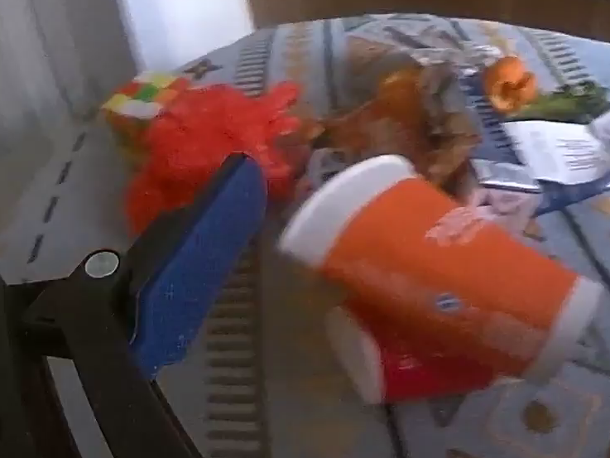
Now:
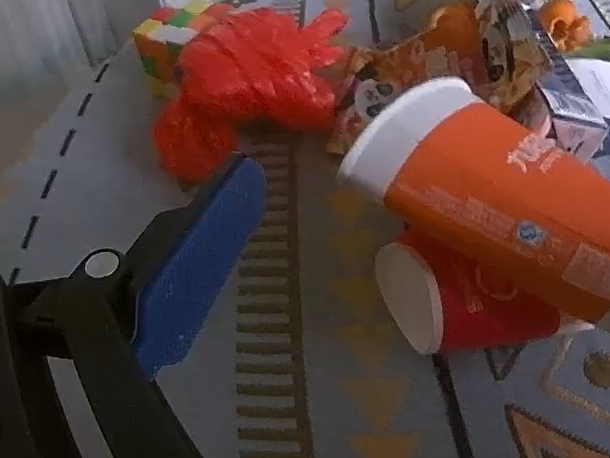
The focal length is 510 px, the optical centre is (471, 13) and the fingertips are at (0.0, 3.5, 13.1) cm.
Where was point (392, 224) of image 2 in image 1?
[336, 289]
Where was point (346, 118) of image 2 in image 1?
[300, 186]
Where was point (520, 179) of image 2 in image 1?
[440, 253]
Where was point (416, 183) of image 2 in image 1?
[346, 259]
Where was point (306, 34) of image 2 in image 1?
[263, 106]
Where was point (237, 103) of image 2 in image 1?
[198, 177]
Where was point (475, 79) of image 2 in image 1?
[417, 149]
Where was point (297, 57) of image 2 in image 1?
[252, 132]
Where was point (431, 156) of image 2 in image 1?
[360, 233]
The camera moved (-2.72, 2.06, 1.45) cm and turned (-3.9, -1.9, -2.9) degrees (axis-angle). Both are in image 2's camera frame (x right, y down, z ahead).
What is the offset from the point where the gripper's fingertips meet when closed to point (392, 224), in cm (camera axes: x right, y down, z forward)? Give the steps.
In image 1: (336, 289)
Lens distortion: too large to triangulate
Depth by eye ≈ 24.2 cm
Right of the camera ≈ -4.0 cm
Down from the camera ≈ 10.7 cm
From the fingertips = (right, down, depth) - fingertips = (-4.0, 10.7, 24.2) - (0.0, 3.5, 13.1) = (-4.0, 7.2, 11.1) cm
Is that point where the fingertips would close? no
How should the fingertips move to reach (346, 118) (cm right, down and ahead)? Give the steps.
In image 1: (300, 186)
Lens distortion: too large to triangulate
Depth by eye ≈ 28.9 cm
Right of the camera ≈ -7.3 cm
Down from the camera ≈ 6.2 cm
From the fingertips = (right, down, depth) - fingertips = (-7.3, 6.2, 28.9) - (0.0, 3.5, 13.1) = (-7.3, 2.7, 15.8) cm
Is that point where the fingertips would close? no
